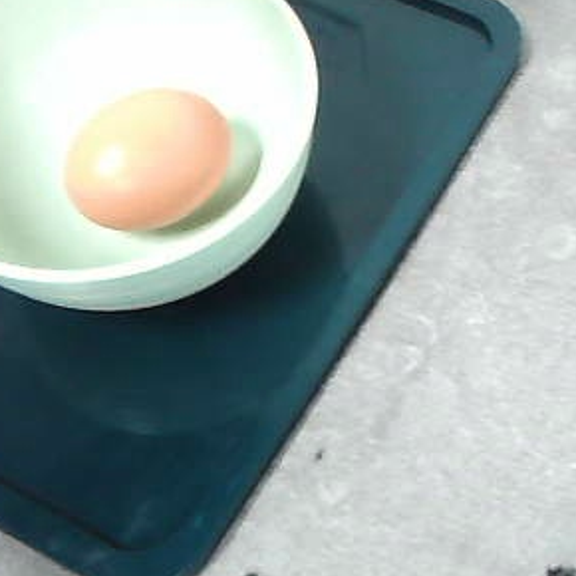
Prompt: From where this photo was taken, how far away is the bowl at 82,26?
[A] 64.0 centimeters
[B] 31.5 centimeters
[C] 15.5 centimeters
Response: [B] 31.5 centimeters

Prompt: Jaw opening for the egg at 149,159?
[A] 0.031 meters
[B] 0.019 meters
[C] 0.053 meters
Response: [C] 0.053 meters

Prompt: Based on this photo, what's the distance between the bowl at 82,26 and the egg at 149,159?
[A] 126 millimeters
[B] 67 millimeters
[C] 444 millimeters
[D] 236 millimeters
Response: [B] 67 millimeters

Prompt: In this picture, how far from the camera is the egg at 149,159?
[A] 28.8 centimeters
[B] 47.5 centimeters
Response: [A] 28.8 centimeters

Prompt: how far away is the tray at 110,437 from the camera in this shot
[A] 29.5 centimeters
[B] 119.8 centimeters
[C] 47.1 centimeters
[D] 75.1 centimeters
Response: [A] 29.5 centimeters

